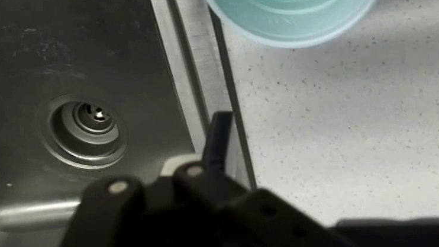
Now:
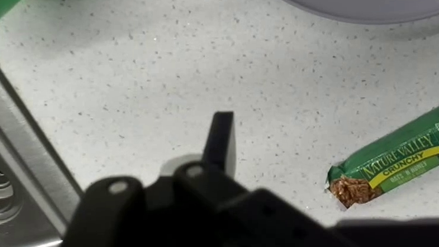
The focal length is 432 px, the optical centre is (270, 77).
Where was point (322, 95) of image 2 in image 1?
out of view
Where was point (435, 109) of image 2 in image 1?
out of view
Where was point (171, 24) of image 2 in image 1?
[399, 14]
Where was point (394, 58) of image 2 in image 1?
out of view
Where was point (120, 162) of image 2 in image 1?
[296, 132]
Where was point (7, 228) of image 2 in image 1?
[103, 174]
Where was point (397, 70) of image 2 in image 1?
out of view
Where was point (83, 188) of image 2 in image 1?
[251, 150]
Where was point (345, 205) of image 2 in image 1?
out of view
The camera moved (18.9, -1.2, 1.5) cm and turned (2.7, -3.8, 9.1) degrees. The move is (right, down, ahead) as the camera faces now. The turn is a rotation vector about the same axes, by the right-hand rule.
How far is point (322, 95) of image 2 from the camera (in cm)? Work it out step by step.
In image 1: out of view, so can't triangulate
Estimated depth ≈ 35.0 cm
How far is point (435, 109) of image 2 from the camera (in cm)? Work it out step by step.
In image 1: out of view, so can't triangulate
Estimated depth ≈ 35.2 cm
